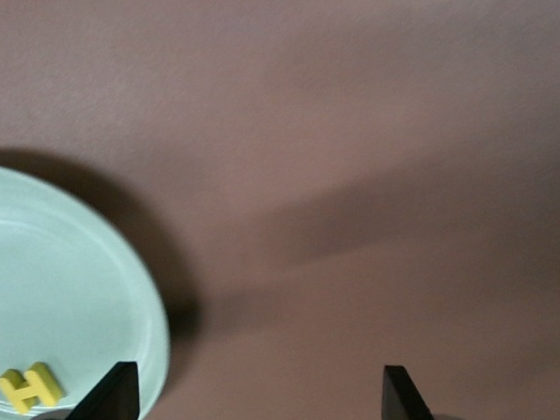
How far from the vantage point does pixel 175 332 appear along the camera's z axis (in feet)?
0.876

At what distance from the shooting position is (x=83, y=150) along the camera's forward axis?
0.764 ft

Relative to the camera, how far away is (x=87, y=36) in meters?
0.216

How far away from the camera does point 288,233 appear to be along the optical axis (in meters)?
0.247

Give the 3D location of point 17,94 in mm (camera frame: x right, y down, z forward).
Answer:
(-140, -61, 224)

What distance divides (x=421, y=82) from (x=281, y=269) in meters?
0.132

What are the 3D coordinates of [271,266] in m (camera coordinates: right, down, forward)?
(-0.005, 0.035, 0.254)

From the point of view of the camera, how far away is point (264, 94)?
0.224 meters

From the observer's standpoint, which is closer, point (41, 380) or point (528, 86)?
point (528, 86)

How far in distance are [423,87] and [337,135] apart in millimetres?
52

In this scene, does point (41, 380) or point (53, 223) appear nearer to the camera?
point (53, 223)

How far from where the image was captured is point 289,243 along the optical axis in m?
0.249

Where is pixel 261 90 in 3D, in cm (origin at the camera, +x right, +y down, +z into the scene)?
(-1.0, -6.3, 22.3)

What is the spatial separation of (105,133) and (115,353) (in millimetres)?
140

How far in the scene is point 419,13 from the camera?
212mm

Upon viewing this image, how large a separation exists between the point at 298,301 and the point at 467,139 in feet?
0.453

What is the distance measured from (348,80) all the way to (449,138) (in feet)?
0.214

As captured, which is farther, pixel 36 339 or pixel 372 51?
pixel 36 339

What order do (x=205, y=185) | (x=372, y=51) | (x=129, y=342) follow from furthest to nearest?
(x=129, y=342) > (x=205, y=185) > (x=372, y=51)

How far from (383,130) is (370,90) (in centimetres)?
2.3

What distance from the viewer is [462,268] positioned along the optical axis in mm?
254

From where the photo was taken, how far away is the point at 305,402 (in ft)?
0.932

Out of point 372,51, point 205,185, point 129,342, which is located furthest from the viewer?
point 129,342
